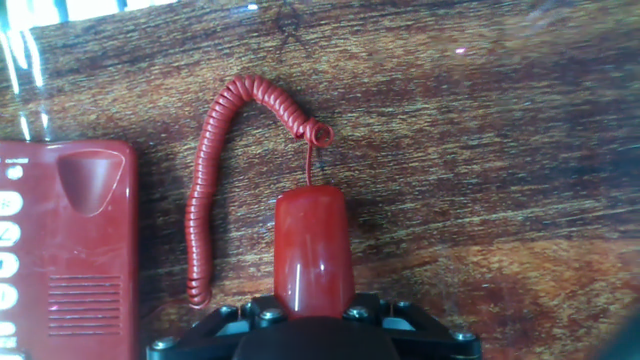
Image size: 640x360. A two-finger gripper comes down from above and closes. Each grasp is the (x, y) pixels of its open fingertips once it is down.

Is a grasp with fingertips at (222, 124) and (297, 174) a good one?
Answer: No

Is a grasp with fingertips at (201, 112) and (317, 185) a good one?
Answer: Yes

